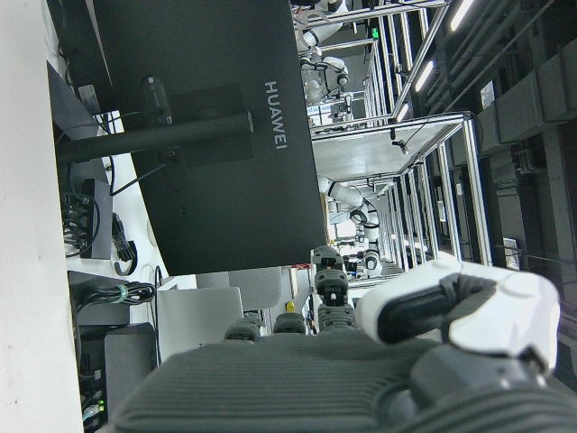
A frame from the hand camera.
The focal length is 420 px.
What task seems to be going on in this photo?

No clear task is visible; the gripper just seems to be held near a workstation.

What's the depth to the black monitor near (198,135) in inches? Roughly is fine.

25

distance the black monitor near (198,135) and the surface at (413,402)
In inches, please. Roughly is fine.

24

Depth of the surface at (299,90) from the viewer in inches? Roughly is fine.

26

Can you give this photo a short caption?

A sideways wrist-camera view of a cluttered workstation in a robotics workspace.

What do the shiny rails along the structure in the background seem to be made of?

They seem to be made of metal.

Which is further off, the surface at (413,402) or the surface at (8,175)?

surface at (8,175)

